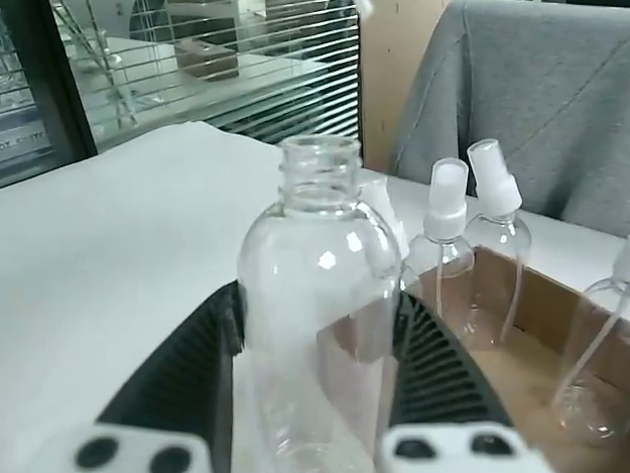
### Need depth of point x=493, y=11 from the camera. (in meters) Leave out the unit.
0.418

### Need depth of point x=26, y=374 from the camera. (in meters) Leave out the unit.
0.325

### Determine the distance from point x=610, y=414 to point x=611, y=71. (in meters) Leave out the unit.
0.287

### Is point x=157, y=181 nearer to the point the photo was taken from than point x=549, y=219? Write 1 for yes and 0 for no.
0

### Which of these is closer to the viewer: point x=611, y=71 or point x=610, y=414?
point x=610, y=414

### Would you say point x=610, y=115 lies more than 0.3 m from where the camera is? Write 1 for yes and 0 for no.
1

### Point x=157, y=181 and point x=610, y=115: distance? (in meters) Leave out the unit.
0.500

